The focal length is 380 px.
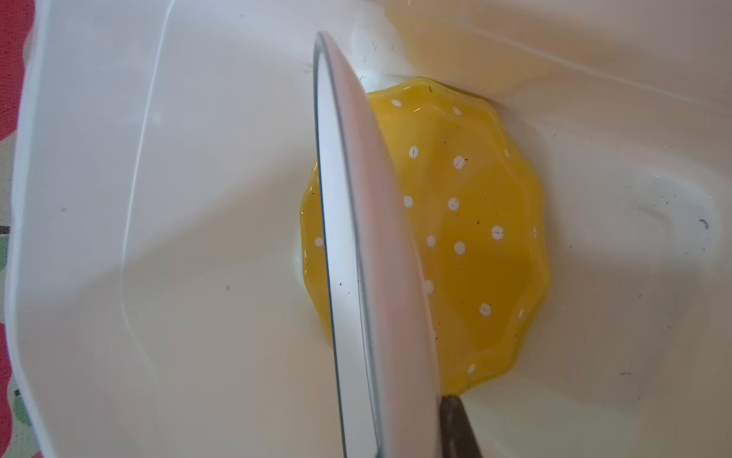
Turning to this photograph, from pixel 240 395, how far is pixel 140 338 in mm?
66

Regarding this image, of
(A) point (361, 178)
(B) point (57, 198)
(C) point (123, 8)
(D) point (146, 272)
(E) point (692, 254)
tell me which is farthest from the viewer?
(D) point (146, 272)

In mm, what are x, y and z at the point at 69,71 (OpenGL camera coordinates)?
(-138, 72, -202)

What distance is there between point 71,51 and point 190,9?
5.7 centimetres

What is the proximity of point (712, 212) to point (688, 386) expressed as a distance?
0.083 m

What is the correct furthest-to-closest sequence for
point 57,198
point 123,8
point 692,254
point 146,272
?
point 146,272, point 57,198, point 123,8, point 692,254

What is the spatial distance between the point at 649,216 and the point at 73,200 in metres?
0.302

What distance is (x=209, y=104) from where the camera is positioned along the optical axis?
229 mm

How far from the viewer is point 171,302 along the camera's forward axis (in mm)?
262

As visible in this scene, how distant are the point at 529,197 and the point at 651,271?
72mm

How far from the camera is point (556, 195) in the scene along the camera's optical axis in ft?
0.674

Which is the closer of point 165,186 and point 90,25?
point 90,25

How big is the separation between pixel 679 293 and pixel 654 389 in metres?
0.050

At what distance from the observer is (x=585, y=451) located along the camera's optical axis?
0.685 ft

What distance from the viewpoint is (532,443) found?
0.229 metres

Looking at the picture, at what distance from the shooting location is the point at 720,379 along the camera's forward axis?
0.540 feet

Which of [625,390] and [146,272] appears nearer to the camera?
[625,390]

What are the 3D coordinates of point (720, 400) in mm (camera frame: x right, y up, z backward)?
(173, -79, -166)

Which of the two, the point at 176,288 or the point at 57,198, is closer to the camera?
the point at 57,198

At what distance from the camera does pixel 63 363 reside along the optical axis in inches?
9.12

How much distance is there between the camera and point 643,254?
0.180 metres

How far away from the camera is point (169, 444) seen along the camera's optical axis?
0.228 meters

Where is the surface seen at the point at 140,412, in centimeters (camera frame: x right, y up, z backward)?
(-11.7, -9.1, -23.4)
